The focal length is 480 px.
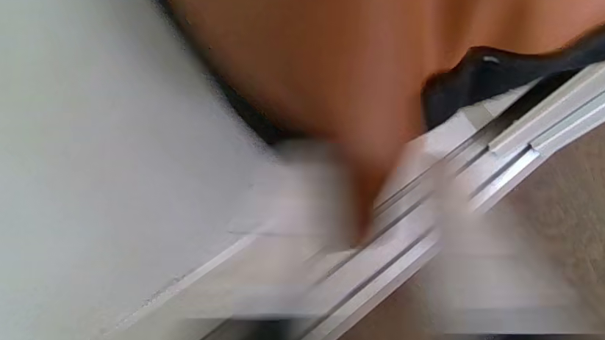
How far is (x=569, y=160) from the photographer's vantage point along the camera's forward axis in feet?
2.881

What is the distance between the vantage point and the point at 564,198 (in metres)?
0.842

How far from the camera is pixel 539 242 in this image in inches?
31.20

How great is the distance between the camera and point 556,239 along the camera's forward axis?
805 mm

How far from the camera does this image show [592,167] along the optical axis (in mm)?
887
